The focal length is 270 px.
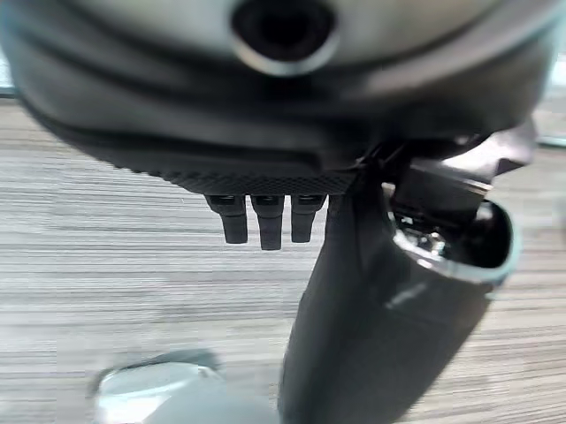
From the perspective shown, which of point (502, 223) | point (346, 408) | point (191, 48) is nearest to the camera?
point (191, 48)

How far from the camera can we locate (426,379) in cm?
7.9

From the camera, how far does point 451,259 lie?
0.066 meters

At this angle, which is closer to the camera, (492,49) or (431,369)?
(492,49)

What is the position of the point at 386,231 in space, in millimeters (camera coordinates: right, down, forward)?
(21, 2, 62)

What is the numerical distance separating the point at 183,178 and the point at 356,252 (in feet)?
0.170

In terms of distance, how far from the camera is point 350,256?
7.1 centimetres

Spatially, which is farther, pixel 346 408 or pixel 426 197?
pixel 346 408

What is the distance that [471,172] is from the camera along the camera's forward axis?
6.1 cm

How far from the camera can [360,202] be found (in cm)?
7.2

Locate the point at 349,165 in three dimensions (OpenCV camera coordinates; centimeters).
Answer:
(1.4, -1.5, 7.1)

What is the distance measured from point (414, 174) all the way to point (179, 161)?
0.053 metres

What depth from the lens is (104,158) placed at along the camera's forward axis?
0.060 metres

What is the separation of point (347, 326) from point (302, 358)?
0.034 m

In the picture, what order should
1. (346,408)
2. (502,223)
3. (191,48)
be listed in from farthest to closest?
(346,408), (502,223), (191,48)

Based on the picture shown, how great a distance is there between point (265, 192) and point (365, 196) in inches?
1.33

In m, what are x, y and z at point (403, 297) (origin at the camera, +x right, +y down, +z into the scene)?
(0.025, 0.017, 0.062)

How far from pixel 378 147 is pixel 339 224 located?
2.5 cm

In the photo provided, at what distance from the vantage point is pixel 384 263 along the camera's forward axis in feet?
0.205

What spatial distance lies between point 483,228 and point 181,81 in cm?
7.4

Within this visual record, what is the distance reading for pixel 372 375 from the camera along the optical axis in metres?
0.081

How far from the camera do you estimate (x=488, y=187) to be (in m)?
0.061
